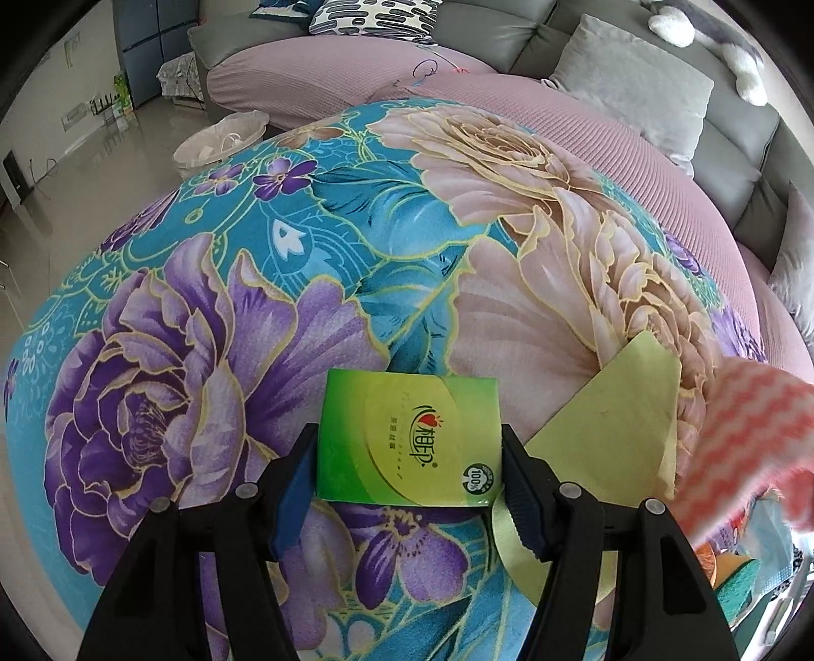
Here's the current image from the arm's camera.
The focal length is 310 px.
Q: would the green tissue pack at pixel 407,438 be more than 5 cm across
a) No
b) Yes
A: b)
